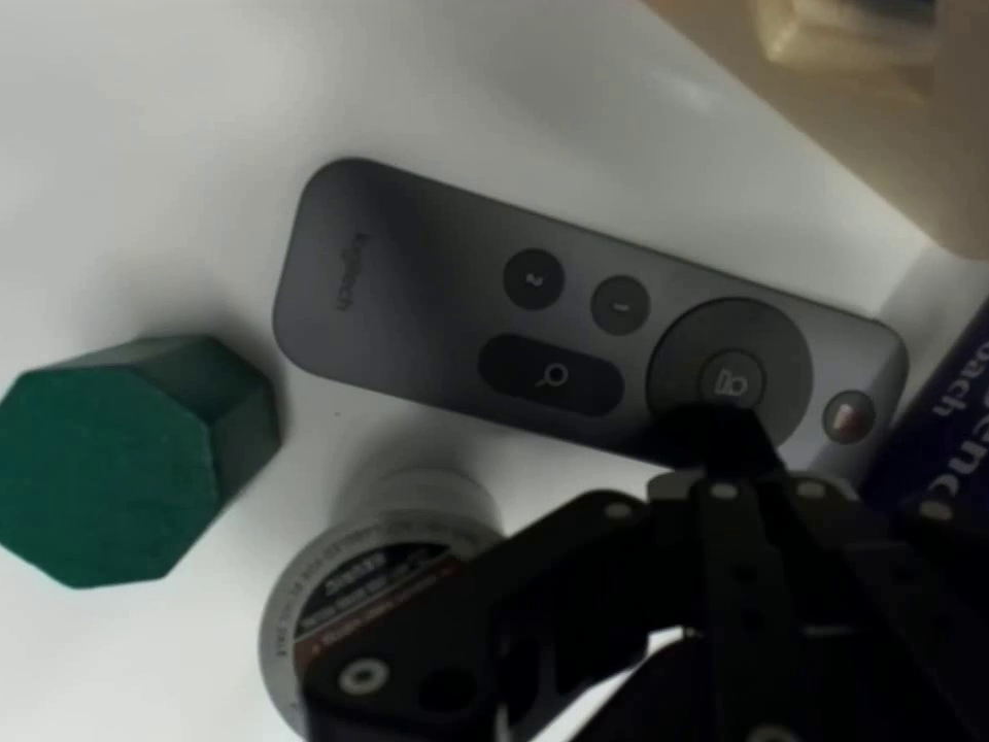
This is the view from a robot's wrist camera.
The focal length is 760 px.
More than 9 cm wide: is that true of the remote? (Y/N)
Answer:
N
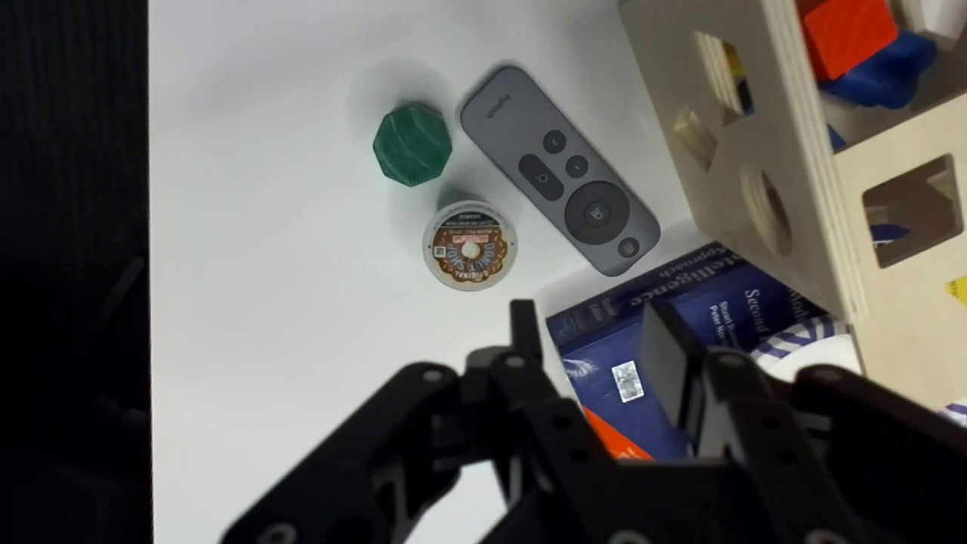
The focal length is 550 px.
More than 9 cm wide: is that true of the grey remote? (Y/N)
Answer:
N
